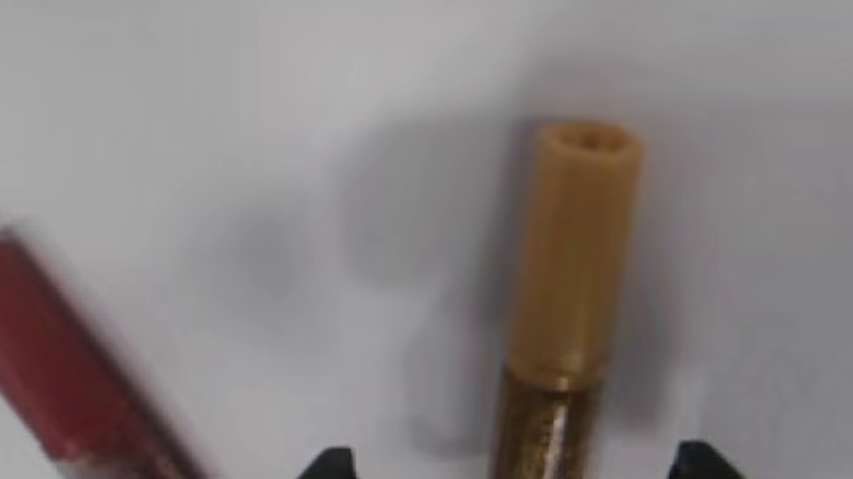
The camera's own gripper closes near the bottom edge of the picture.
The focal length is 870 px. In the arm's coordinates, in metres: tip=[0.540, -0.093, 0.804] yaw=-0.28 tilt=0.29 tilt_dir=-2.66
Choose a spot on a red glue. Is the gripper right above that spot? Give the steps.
Red glue: at (84, 410)
Where the gripper would land: (508, 465)
Error right in the image ≈ -0.064 m
Error up in the image ≈ -0.001 m
Image right, in the arm's axes = (cos(yaw), sin(yaw)) = (cos(-0.28), sin(-0.28)) = (0.961, -0.276)
Image up, in the arm's axes = (-sin(yaw), cos(yaw)) = (0.276, 0.961)
Move = error right × image right + error up × image up = -0.064 × (0.961, -0.276) + (-0.001) × (0.276, 0.961) = (-0.062, 0.017) m
Target = tip + move = (0.540, -0.093) + (-0.062, 0.017) = (0.478, -0.076) m
Distance to move = √((-0.062)² + 0.017²) = 0.064 m
Lined up (within 0.02 m)? 0.064 ≥ 0.02, so no
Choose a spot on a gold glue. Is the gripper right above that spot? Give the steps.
Gold glue: at (556, 430)
Where the gripper would land: (508, 465)
Error right in the image ≈ 0.006 m
Error up in the image ≈ 0.008 m
Image right, in the arm's axes = (cos(yaw), sin(yaw)) = (cos(-0.28), sin(-0.28)) = (0.961, -0.276)
Image up, in the arm's axes = (-sin(yaw), cos(yaw)) = (0.276, 0.961)
Move = error right × image right + error up × image up = 0.006 × (0.961, -0.276) + 0.008 × (0.276, 0.961) = (0.008, 0.006) m
Target = tip + move = (0.540, -0.093) + (0.008, 0.006) = (0.548, -0.087) m
Distance to move = √(0.008² + 0.006²) = 0.010 m
Lined up (within 0.02 m)? 0.010 < 0.02, so yes
